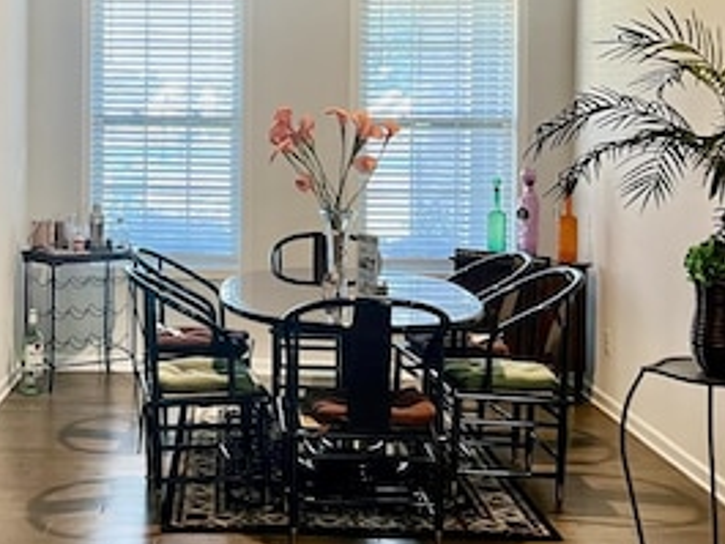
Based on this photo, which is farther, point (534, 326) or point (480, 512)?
point (534, 326)

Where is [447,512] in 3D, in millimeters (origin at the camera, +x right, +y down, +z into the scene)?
(289, 866, 4545)

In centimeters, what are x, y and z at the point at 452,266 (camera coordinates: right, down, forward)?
(48, -4, 670)

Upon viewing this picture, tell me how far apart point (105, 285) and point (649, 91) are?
298 cm

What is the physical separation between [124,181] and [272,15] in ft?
4.17

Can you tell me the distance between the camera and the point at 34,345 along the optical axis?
6.13 m

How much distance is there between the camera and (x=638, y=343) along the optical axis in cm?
569

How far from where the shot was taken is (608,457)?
5.40 meters

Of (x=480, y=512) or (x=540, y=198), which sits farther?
(x=540, y=198)

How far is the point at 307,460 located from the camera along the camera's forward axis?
4.40 m

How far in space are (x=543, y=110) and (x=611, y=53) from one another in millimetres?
873

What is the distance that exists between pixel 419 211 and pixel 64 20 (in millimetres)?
2285

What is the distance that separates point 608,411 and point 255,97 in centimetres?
245

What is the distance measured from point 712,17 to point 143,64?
122 inches

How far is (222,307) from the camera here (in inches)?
190

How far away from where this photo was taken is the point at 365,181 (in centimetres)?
662

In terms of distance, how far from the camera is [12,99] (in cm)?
599

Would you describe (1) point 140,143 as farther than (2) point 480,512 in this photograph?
Yes

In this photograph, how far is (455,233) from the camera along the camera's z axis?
681 centimetres

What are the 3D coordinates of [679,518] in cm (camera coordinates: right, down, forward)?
(111, 87, 464)

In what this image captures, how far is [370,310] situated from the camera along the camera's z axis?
4.06m
